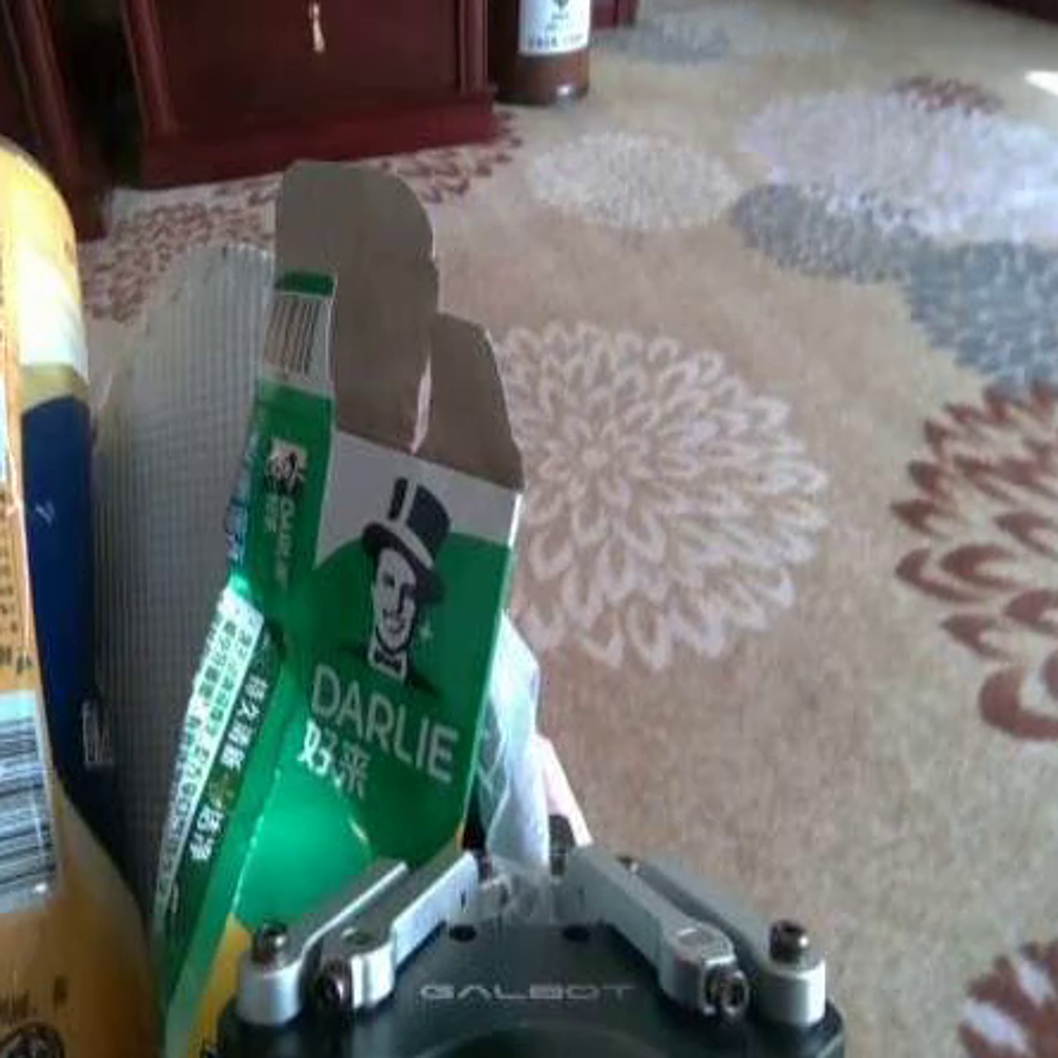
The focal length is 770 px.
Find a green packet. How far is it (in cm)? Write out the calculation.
Position in the image: (329, 738)
Opposite edges: (204, 645), (483, 695)
Size in pixels = √((483 - 204)² + (695 - 645)²) = 283 px
Real size ≈ 5.7 cm
Distance from the camera = focal length · real size / size in pixels = 770 · 5.7 / 283 = 15.5 cm
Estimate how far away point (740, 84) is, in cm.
152.2
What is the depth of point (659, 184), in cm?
121.1
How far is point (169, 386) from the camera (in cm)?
19.7
